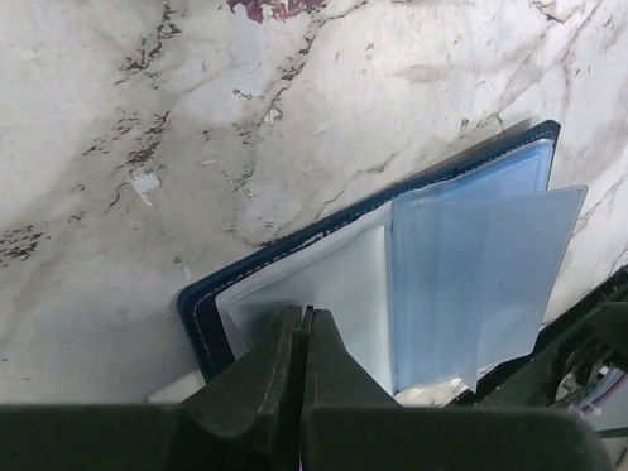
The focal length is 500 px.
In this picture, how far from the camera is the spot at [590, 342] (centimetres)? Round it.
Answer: 36 centimetres
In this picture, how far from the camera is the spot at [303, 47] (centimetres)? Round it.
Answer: 12 centimetres
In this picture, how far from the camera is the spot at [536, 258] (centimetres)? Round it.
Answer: 19 centimetres
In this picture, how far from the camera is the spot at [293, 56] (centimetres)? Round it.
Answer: 12 centimetres
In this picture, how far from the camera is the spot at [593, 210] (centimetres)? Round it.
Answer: 28 centimetres
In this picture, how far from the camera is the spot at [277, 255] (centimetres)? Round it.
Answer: 14 centimetres
